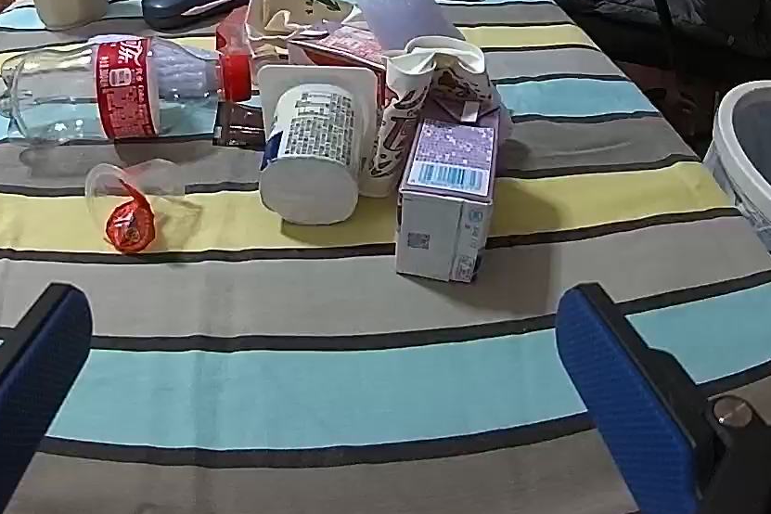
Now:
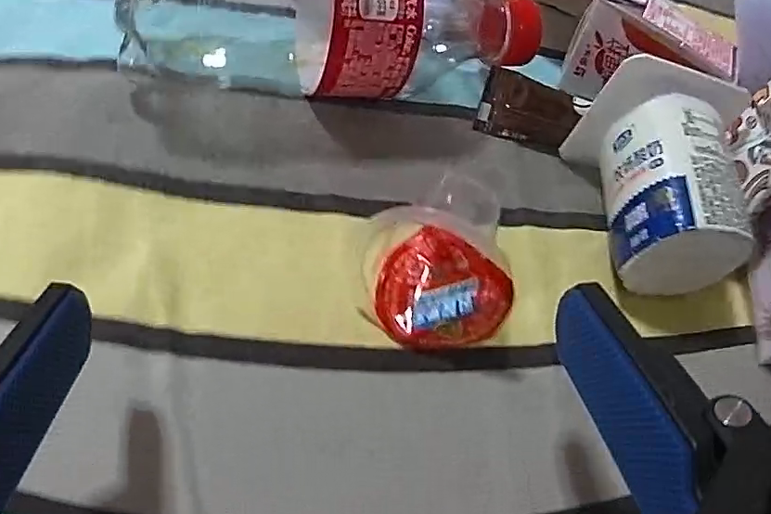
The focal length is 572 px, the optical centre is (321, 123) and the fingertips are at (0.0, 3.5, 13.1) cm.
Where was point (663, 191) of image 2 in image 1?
[269, 145]
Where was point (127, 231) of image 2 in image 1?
[2, 213]
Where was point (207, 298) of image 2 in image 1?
[33, 236]
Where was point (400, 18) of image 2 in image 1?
[133, 82]
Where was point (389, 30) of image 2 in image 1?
[127, 90]
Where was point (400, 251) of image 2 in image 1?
[119, 208]
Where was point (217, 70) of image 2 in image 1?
[62, 133]
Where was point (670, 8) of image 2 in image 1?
[354, 31]
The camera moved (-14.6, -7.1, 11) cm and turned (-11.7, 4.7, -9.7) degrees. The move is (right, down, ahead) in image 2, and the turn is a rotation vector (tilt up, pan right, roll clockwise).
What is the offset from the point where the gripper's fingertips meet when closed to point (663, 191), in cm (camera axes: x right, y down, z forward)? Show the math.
Same point in image 1: (269, 145)
Lens distortion: too large to triangulate
Depth by eye ≈ 15.0 cm
Right of the camera ≈ 10.4 cm
Down from the camera ≈ 2.0 cm
From the fingertips = (right, down, depth) − fingertips = (10.4, 2.0, 15.0) − (0.0, 3.5, 13.1) = (10.4, -1.5, 1.9) cm
Between the fingers? no
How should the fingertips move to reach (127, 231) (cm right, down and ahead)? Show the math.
Same point in image 1: (2, 213)
Lens distortion: significant, but it mostly cancels in the depth
Corrected for the turn = (2, 213) rotated by (11.7, -4.7, 9.7) degrees = (-63, 36)
Parallax in y = 36 − 231 = -195 px
Pixels from centre = 36 − 123 = -87 px
Depth = (focal length × move down − pixels from centre × move ahead) / parallax = (572 × (-7.1) − (-87) × 11) / (-195) = (-4061.2 − (-957)) / (-195) = -3104.2 / (-195) = 15.9 cm
Right of the camera ≈ -5.7 cm
Down from the camera ≈ 3.2 cm
From the fingertips = (right, down, depth) − fingertips = (-5.7, 3.2, 15.9) − (0.0, 3.5, 13.1) = (-5.7, -0.3, 2.8) cm
Between the fingers? no
